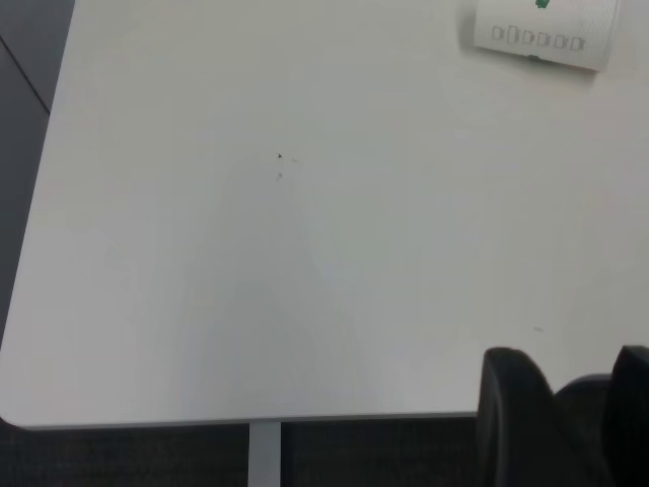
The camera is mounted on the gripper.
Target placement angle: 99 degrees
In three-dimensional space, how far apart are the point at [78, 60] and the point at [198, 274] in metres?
0.271 meters

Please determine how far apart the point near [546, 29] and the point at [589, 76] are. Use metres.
0.070 meters

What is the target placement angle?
99 degrees

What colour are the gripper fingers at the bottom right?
Black

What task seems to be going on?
The gripper is over a mostly empty table, perhaps about to reach for something, but the exact task isn't clear.

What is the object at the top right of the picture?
It is a white object, possibly a container, with a row of small outlined shapes and a bit of green on it.

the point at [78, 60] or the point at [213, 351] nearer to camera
the point at [213, 351]

